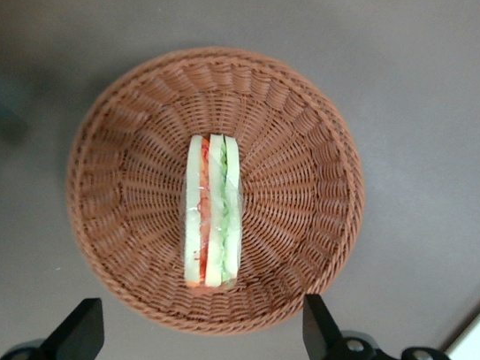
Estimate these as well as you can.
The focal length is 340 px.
- Could you tell me whether the basket would fit into a gap 0.1 meters wide?
- no
- In terms of distance to the camera, which is greater: the basket or the sandwich? Reply in plain English.
- Checking the basket against the sandwich, the farther from the camera turns out to be the basket.
